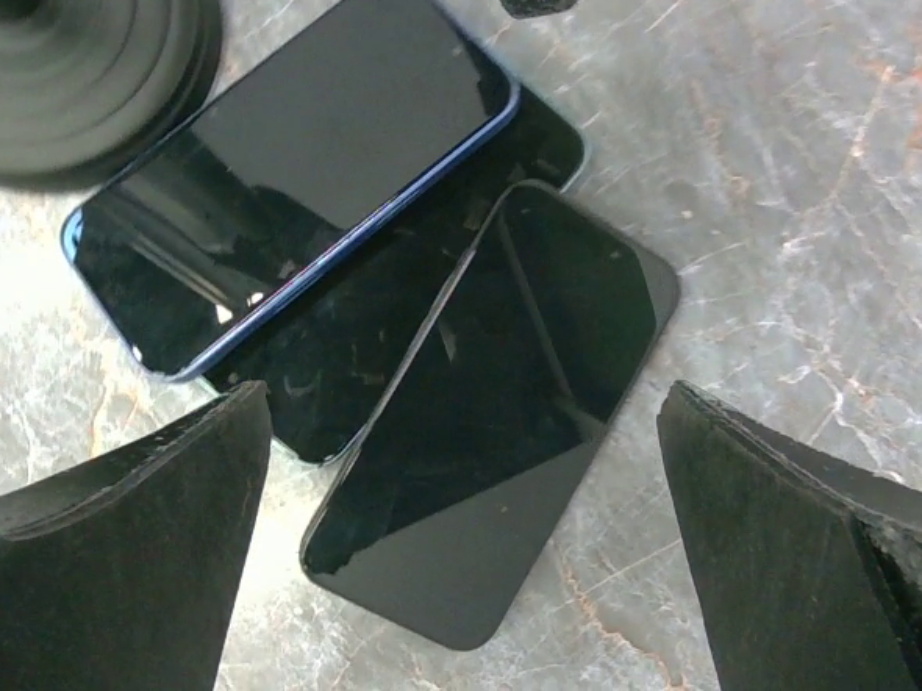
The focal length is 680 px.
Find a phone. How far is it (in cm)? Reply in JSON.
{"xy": [297, 163], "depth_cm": 22.1}
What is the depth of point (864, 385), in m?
0.242
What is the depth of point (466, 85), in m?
0.224
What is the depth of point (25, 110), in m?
0.214
